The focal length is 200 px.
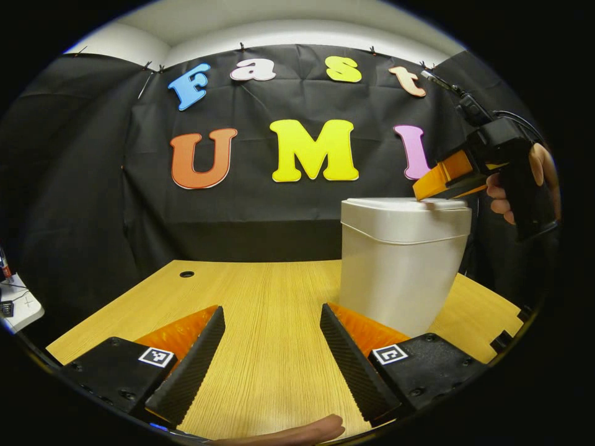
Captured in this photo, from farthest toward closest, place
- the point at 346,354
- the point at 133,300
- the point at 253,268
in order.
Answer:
the point at 253,268 → the point at 133,300 → the point at 346,354

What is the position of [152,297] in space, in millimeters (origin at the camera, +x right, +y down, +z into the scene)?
(-376, 223, 385)

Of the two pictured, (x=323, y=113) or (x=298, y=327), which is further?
(x=323, y=113)

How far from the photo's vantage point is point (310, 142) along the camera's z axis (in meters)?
0.717

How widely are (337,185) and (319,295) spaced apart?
18.11 inches

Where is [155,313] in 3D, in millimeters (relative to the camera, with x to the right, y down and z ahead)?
(-317, 237, 320)

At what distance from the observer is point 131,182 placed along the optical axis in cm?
64.3

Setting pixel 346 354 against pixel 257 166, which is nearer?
pixel 346 354

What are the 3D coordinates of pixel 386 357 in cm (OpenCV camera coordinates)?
(4.5, 7.0, 6.6)

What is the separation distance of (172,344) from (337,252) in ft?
2.327

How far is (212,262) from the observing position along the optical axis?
67.8 centimetres

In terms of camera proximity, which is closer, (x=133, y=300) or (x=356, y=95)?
(x=133, y=300)

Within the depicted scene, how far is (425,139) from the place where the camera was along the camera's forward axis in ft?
2.341

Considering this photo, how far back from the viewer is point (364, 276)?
11.26 inches

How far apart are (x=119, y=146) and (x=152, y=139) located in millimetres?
182

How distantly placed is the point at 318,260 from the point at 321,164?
418mm

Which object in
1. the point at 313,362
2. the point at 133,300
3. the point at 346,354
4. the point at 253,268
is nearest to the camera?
the point at 346,354

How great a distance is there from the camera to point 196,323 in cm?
10.4

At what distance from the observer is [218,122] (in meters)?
0.691

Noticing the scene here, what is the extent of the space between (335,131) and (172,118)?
28.71 inches

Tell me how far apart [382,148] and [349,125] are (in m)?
0.174

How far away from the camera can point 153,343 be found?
0.068m

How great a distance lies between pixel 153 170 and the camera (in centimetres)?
66.7
